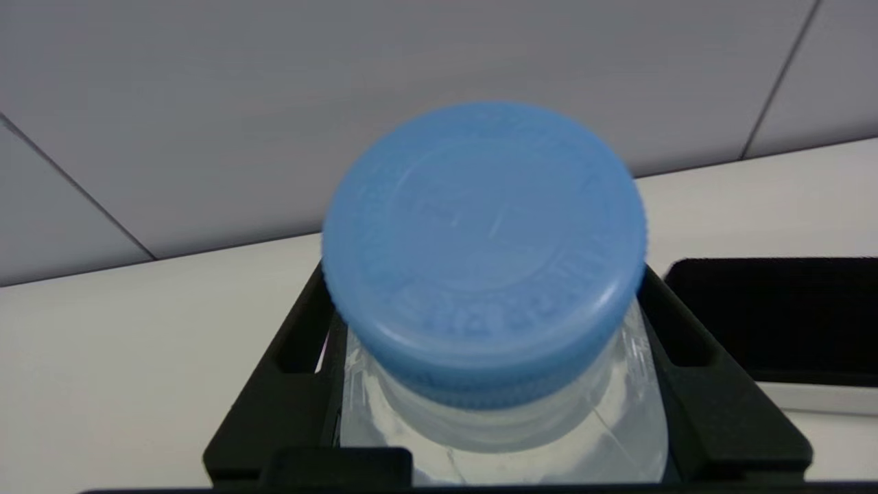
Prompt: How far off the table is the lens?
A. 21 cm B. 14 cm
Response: A

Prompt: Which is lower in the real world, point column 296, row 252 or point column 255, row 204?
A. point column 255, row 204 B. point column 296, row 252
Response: B

